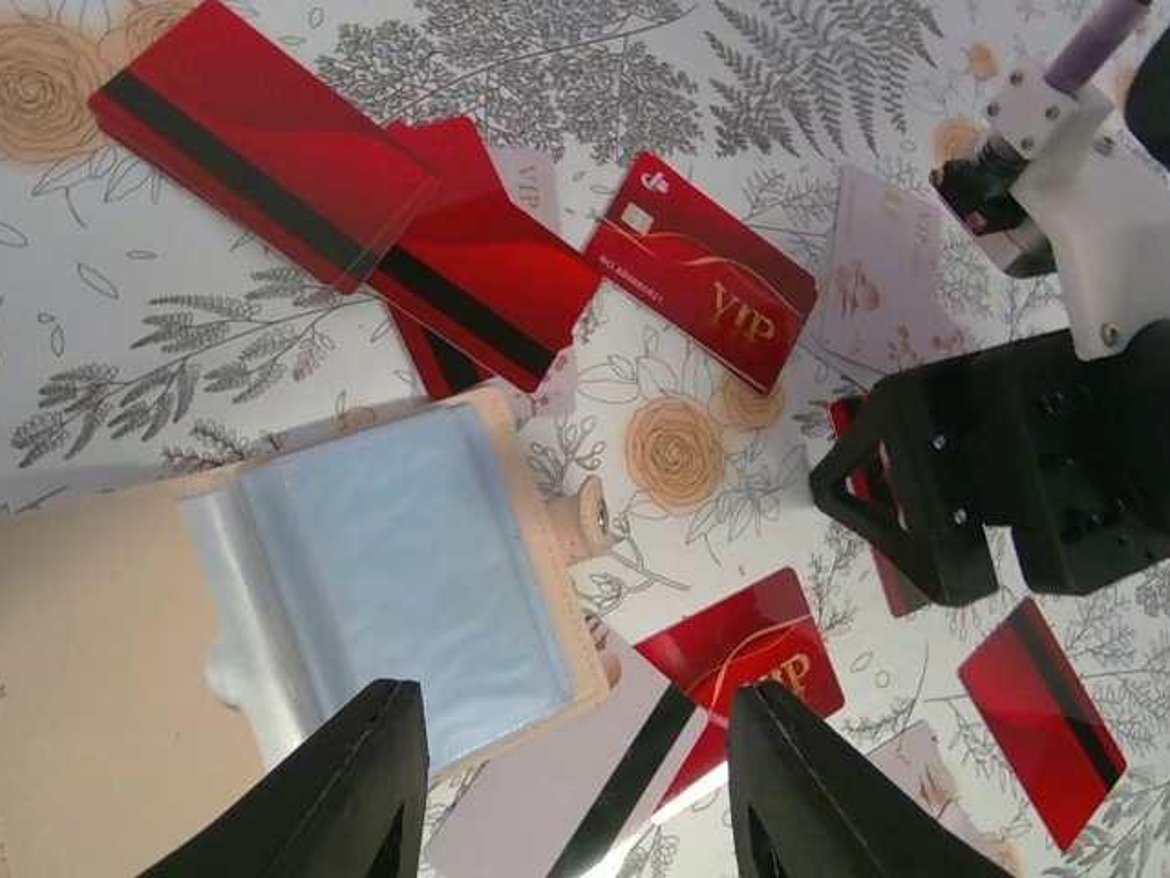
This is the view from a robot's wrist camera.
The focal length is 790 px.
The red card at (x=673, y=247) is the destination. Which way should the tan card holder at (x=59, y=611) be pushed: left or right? right
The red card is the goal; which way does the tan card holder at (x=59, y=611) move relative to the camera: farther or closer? farther
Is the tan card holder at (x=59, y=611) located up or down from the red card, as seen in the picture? down
